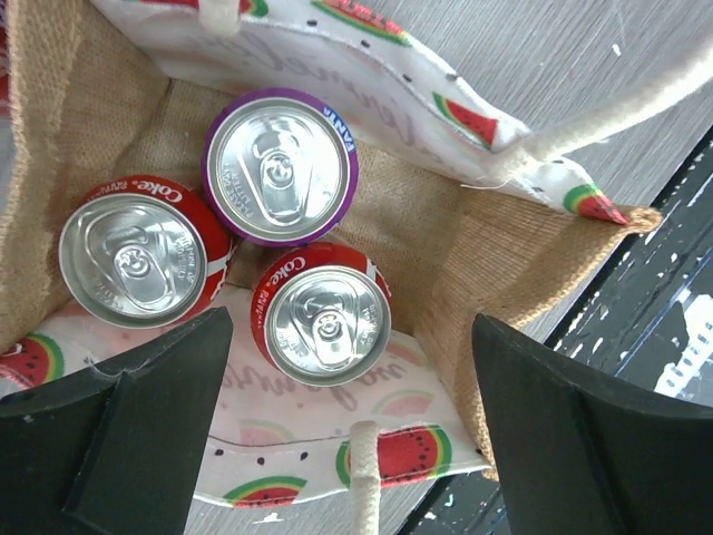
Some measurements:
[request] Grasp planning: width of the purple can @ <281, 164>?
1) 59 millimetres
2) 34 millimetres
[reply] 1)
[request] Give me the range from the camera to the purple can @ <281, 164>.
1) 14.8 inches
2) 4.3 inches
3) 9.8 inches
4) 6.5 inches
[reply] 4)
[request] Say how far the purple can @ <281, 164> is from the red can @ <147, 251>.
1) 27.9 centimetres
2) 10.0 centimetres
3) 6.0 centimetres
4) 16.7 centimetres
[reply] 3)
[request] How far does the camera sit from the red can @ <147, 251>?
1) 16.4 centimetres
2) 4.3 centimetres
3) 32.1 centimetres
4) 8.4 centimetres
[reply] 1)
